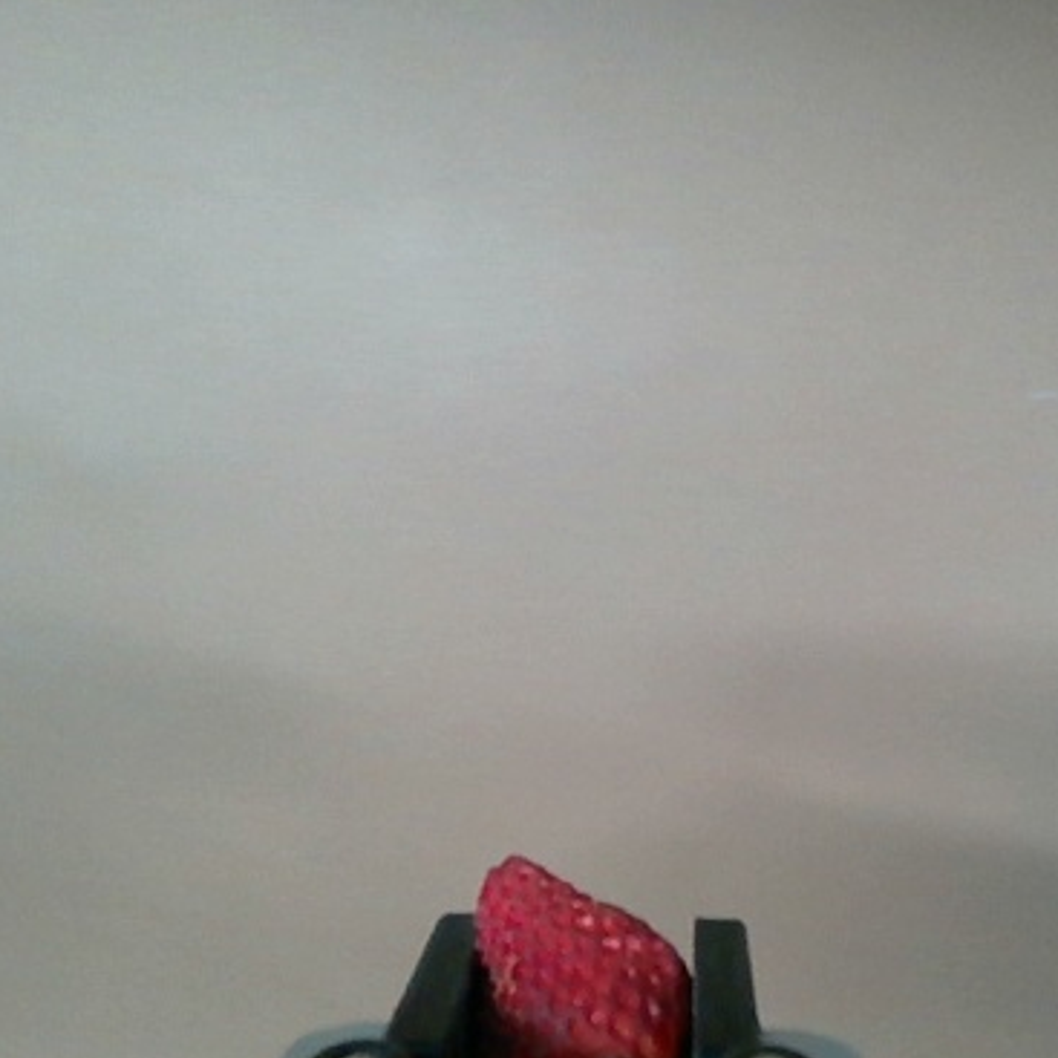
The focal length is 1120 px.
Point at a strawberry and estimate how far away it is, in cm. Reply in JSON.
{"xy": [580, 1033], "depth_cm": 12.7}
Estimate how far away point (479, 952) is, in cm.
14.2
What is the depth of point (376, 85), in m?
0.34
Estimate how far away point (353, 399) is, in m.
0.35
